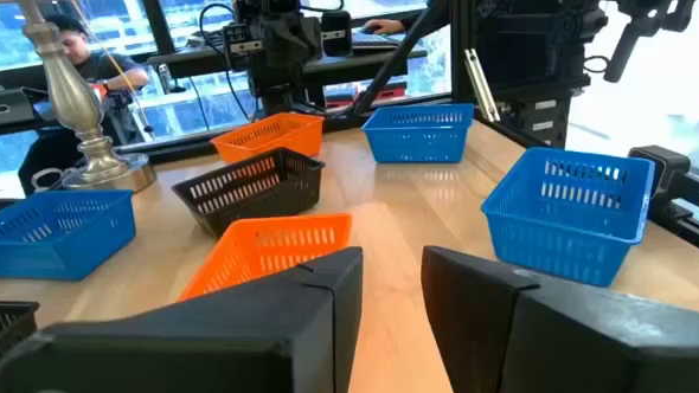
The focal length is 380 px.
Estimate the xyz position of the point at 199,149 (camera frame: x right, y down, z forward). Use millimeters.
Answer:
(-286, -89, 738)

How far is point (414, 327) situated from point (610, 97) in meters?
3.355

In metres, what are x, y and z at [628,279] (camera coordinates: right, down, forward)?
(0.233, 0.070, 0.312)

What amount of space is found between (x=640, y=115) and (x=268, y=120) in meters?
3.073

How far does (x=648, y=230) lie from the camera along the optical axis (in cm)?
36.7

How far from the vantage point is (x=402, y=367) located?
0.265m

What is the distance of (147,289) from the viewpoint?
372 mm

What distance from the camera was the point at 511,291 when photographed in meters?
0.061

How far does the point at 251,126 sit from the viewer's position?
0.669 m

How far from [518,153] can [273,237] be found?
0.403 meters

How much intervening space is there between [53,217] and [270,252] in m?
0.387

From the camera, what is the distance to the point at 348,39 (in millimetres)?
599

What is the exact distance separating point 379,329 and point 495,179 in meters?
0.293

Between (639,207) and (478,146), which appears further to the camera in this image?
(478,146)

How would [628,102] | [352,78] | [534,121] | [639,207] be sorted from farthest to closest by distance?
[628,102]
[352,78]
[534,121]
[639,207]

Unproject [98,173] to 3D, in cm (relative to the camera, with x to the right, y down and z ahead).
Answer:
(-38.6, -3.6, 59.6)

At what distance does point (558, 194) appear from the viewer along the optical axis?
1.372ft

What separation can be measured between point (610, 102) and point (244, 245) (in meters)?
3.382

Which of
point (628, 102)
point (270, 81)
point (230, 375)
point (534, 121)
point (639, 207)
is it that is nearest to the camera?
point (230, 375)

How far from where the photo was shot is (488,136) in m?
0.642

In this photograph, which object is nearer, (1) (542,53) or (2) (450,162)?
(2) (450,162)

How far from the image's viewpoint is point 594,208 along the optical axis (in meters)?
0.397

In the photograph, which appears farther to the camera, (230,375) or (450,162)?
(450,162)
